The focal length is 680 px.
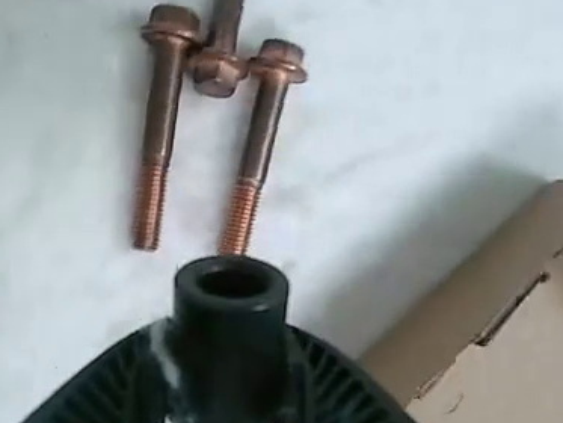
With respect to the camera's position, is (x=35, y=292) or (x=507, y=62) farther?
(x=507, y=62)

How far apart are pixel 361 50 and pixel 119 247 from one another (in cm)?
11.1

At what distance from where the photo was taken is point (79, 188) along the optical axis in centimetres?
21.1

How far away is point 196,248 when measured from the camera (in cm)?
22.2

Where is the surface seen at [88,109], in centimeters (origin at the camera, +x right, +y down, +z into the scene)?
(-6.0, -3.2, 21.5)

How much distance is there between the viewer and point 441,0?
0.27m

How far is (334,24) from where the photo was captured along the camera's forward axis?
24.7 centimetres

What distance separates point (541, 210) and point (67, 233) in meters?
0.17

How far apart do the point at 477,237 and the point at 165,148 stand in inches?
4.84

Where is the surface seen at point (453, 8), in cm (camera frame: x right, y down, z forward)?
(6.4, -7.6, 26.6)

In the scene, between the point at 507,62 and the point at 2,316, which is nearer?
the point at 2,316

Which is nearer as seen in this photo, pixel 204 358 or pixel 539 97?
pixel 204 358

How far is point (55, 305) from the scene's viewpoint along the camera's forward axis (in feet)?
0.67

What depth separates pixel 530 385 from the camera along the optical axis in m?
0.26

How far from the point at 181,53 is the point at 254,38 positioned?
0.03 m

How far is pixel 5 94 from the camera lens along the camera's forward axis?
0.678ft

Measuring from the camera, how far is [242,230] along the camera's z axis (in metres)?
0.23
